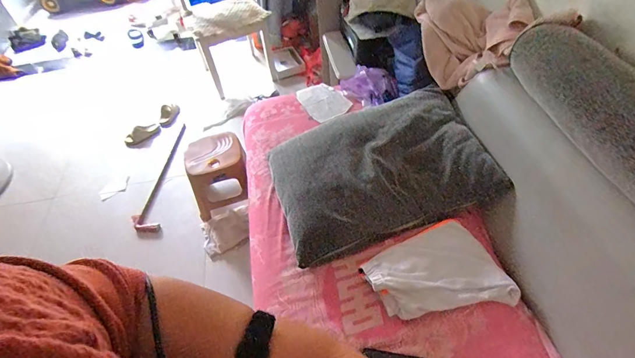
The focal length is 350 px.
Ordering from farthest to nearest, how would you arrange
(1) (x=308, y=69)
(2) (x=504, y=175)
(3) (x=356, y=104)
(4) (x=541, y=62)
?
(1) (x=308, y=69) → (3) (x=356, y=104) → (2) (x=504, y=175) → (4) (x=541, y=62)

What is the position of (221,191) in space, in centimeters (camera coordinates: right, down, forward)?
(-40.6, 5.3, 148.2)

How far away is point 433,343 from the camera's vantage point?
0.832m

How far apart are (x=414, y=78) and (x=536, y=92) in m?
0.467

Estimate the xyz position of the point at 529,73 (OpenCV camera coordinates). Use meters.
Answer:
(0.527, -0.262, 0.876)

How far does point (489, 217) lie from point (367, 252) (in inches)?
13.95

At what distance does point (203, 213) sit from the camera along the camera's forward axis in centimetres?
153.0

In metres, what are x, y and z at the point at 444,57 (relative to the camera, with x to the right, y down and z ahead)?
(0.427, -0.409, 1.186)

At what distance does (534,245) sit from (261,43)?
1.898m

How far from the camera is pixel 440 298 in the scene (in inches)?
34.17

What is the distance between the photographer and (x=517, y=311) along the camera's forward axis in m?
0.867

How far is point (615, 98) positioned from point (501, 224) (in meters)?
0.412

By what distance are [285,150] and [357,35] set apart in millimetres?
626

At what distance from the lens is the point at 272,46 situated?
2194 mm

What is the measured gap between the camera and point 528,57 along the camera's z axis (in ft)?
2.879

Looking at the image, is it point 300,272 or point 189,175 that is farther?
point 189,175

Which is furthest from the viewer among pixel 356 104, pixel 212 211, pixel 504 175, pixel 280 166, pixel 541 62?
pixel 212 211

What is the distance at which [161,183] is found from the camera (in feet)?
5.637

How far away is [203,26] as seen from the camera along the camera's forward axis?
1.779 meters

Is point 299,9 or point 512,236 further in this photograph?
point 299,9

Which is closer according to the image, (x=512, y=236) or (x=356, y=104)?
(x=512, y=236)

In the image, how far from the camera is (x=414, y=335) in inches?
33.25

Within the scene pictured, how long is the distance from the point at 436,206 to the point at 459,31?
0.591 metres
